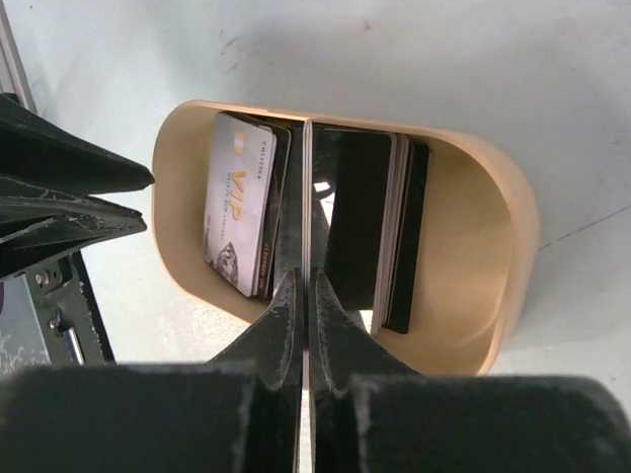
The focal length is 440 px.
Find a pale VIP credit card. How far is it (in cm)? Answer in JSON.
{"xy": [243, 143], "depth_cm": 21.5}
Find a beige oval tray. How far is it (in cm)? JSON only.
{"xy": [482, 224], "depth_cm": 17.5}
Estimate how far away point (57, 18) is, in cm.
36.5
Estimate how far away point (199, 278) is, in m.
0.246
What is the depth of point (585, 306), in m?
0.159
